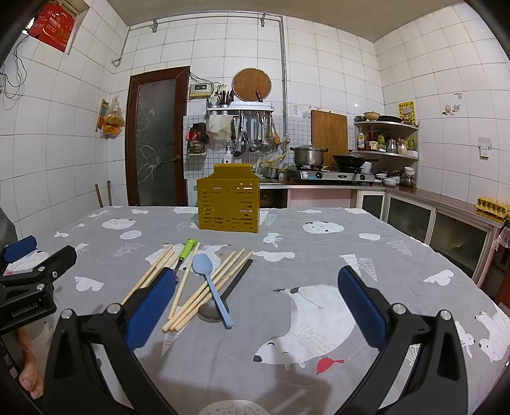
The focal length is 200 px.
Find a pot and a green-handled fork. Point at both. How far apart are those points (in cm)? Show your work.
Pot: at (307, 155), depth ≈ 144.9 cm
Green-handled fork: at (184, 254), depth ≈ 34.9 cm
Offset across the image ≈ 73.4 cm
Depth offset = 144.9 - 34.9 = 110.0 cm
Straight-line distance = √(offset across the image² + depth offset²) = √(73.4² + 110.0²) = 132.2 cm
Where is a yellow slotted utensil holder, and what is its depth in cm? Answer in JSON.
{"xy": [228, 204], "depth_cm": 47.0}
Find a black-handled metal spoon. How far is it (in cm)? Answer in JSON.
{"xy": [223, 295], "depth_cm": 24.3}
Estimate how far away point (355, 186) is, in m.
1.356
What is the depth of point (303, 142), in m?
1.794
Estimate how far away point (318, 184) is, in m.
1.309
